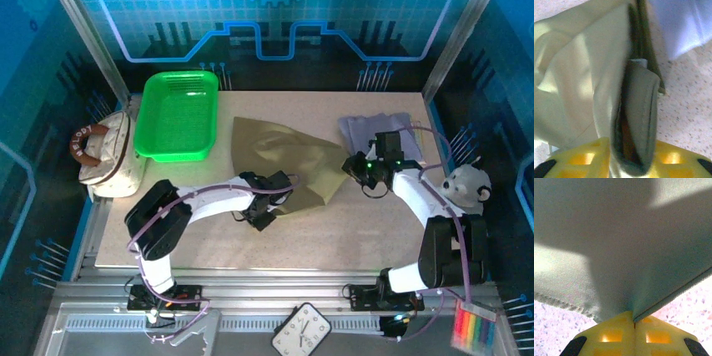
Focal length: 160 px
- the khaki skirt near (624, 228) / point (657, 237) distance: 2.0 centimetres
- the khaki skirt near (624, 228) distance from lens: 9.0 centimetres
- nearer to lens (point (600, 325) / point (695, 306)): Point (600, 325)
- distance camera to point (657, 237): 8.8 centimetres
